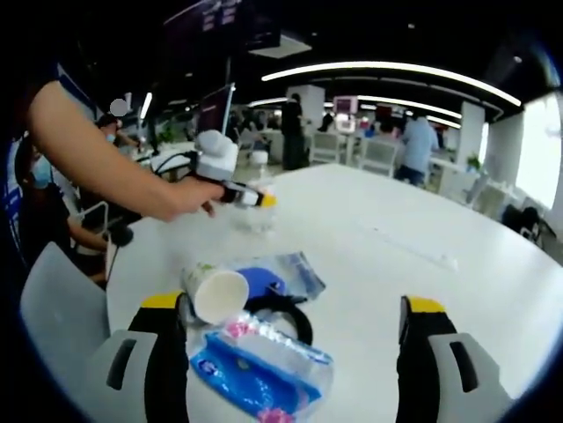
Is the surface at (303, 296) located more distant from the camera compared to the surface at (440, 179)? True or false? False
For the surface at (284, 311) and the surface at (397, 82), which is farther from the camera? surface at (397, 82)
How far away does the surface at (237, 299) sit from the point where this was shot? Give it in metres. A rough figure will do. 0.21
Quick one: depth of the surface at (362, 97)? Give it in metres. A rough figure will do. 4.58
